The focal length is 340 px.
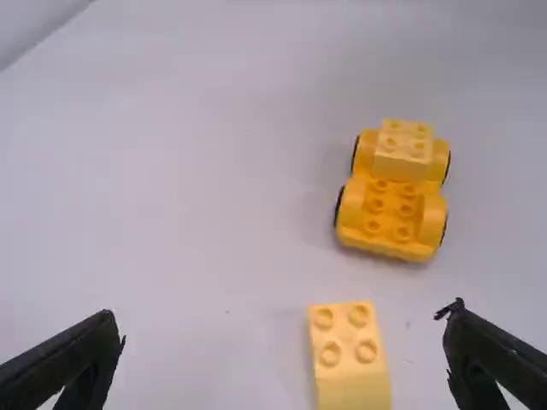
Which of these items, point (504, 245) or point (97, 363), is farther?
point (504, 245)

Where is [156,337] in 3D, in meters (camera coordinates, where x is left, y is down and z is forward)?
(0.066, 0.069, 0.178)

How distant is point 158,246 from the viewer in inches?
8.43

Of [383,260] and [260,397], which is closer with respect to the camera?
[260,397]

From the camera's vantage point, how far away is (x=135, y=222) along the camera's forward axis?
22.7 cm

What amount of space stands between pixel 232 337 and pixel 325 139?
165 millimetres

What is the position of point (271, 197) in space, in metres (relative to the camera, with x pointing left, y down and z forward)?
(0.007, -0.007, 0.233)

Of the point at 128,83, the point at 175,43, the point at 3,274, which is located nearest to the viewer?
the point at 3,274

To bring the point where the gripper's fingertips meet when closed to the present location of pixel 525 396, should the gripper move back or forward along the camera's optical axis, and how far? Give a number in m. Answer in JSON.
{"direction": "back", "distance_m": 0.029}

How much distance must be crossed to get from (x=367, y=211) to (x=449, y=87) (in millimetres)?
188

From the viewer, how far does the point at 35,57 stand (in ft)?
1.297

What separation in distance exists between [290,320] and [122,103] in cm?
26.6

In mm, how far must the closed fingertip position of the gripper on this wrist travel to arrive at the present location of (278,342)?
85

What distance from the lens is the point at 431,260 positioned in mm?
195

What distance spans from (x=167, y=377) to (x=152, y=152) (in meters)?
0.175

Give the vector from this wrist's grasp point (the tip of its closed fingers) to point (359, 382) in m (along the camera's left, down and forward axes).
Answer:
(-0.032, 0.037, 0.041)

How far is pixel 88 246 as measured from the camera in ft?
0.715

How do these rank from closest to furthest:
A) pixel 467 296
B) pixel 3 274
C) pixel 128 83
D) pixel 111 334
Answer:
pixel 111 334 → pixel 467 296 → pixel 3 274 → pixel 128 83

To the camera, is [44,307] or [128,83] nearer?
[44,307]

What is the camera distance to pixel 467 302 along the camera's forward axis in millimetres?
178

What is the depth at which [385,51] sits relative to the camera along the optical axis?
1.135ft

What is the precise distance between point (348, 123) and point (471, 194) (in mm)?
109

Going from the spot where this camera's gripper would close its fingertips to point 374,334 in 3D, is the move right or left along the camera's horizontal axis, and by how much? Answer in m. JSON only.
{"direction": "right", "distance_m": 0.041}

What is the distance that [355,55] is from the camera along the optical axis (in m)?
0.346

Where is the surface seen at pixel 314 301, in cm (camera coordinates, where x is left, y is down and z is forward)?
(-1.9, 5.2, 18.4)

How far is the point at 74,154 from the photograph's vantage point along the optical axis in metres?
0.278

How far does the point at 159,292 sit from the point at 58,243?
0.086 m
